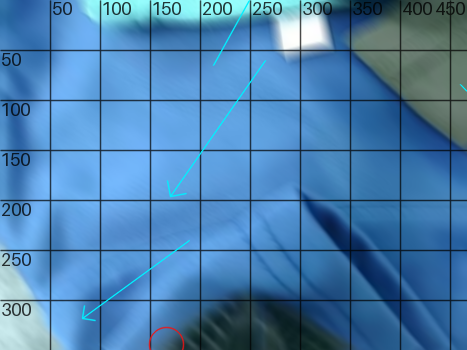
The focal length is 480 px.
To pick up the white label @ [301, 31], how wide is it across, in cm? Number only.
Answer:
1.4
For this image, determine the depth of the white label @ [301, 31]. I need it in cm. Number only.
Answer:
13.8
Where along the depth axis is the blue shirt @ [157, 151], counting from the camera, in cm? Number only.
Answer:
13.2
